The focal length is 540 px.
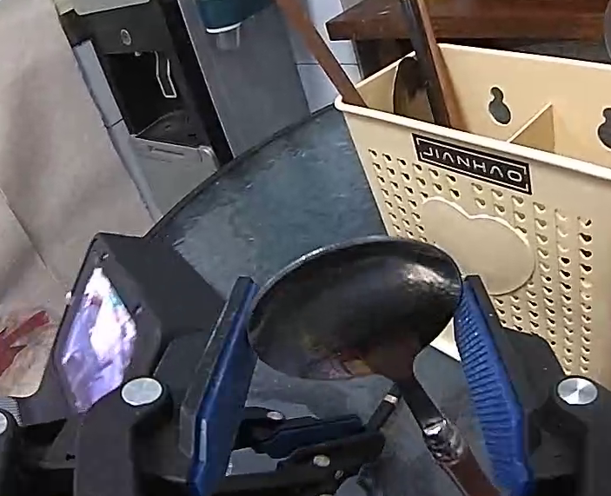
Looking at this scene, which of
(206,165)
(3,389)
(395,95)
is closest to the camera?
(395,95)

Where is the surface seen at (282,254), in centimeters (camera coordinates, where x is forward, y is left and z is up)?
(42.6, 1.8, -0.6)

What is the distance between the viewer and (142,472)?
73 millimetres

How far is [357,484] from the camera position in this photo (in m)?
0.256

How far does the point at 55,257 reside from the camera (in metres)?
1.127

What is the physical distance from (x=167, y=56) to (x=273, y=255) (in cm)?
65.4

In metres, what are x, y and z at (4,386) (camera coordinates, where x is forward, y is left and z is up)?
(0.538, 0.347, -0.173)

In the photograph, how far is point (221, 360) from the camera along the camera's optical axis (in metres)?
0.098

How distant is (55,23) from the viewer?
3.306 ft

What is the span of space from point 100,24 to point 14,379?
2.490ft

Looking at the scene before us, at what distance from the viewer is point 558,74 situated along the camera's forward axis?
0.669ft

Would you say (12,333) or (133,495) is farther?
(12,333)

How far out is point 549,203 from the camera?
0.164 metres

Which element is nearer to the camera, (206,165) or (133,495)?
(133,495)

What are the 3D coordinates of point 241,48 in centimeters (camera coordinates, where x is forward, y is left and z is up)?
(99.1, 13.1, 38.6)

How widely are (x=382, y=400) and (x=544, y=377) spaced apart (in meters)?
0.212

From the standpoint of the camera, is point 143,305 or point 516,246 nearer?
point 143,305

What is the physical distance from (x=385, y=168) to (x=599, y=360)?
0.126 meters

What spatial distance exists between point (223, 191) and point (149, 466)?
47.1cm

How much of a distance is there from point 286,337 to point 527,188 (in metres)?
0.099

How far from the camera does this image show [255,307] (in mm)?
116

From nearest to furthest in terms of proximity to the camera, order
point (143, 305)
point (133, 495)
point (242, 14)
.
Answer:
point (133, 495) → point (143, 305) → point (242, 14)

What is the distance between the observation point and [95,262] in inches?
7.36
